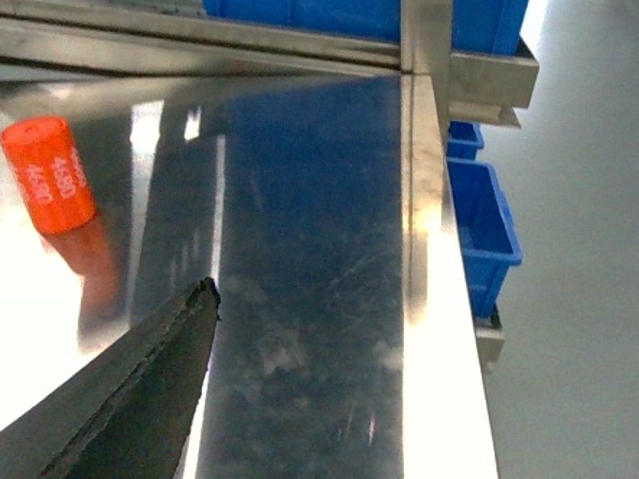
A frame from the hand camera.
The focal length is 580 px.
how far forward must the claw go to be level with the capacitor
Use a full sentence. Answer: For the fingertips to be even with the capacitor, the arm must advance 293 millimetres.
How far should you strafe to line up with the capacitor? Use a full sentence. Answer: The side-to-side move that centers the gripper on the capacitor is 276 millimetres to the left.
